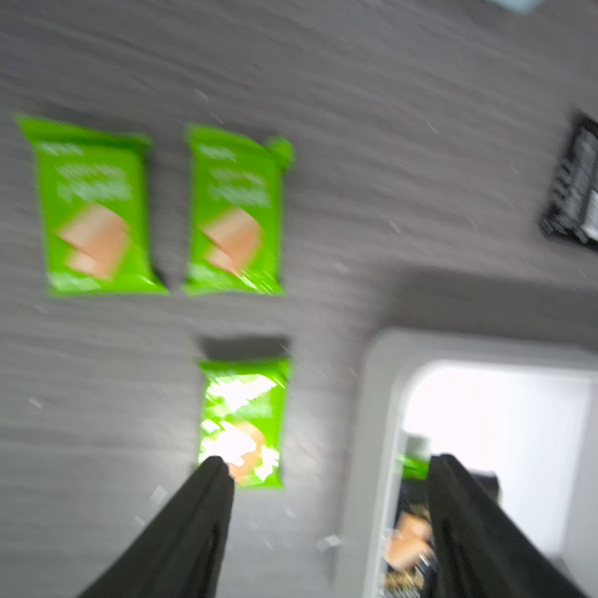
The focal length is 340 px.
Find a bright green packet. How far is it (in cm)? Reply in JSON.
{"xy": [245, 391], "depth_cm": 18.7}
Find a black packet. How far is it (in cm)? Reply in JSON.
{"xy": [594, 169], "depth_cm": 23.3}
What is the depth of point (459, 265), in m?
0.225
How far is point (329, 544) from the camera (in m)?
0.221
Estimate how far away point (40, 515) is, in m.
0.181
